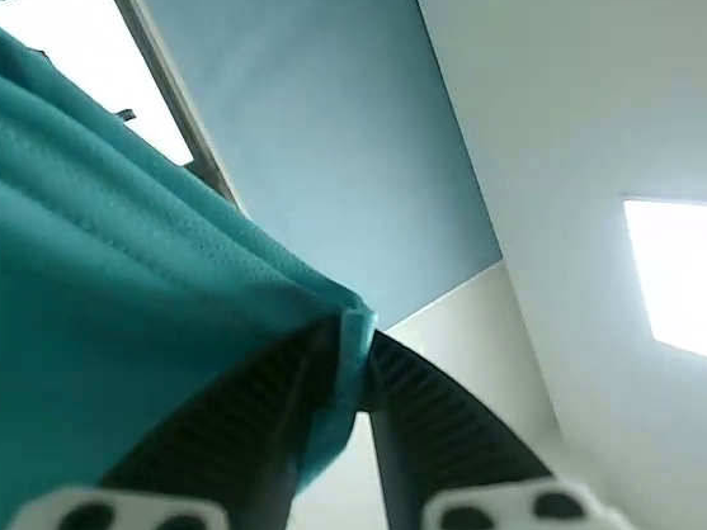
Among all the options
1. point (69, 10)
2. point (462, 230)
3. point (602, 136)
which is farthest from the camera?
point (462, 230)

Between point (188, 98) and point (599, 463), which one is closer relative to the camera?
point (188, 98)

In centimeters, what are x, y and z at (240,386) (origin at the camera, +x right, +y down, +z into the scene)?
(-2.1, 2.3, 11.1)

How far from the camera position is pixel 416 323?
246.1cm

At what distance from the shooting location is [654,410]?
207.7cm

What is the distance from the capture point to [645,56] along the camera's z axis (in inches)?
54.89

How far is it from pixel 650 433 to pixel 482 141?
4.229 feet

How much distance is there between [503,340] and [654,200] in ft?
3.843

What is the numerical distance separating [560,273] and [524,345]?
0.576 m

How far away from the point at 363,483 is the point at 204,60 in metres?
1.778

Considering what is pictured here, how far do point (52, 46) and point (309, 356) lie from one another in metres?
2.250

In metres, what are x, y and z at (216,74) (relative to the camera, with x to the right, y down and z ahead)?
(-0.485, -0.678, 2.043)

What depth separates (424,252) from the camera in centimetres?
240.4

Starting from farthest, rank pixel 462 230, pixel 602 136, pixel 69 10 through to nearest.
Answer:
1. pixel 462 230
2. pixel 69 10
3. pixel 602 136

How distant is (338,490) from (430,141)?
1486 millimetres

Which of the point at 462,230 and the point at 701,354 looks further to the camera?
the point at 462,230

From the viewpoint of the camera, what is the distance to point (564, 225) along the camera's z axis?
2.015 meters

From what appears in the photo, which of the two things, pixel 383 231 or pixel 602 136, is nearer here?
pixel 602 136

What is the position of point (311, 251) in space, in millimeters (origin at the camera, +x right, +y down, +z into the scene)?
(-165, -53, 2264)

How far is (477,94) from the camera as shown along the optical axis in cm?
208.5

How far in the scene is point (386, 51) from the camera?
2175 mm

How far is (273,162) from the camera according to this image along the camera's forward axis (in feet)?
7.078

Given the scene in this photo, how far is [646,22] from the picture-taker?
1.345 meters
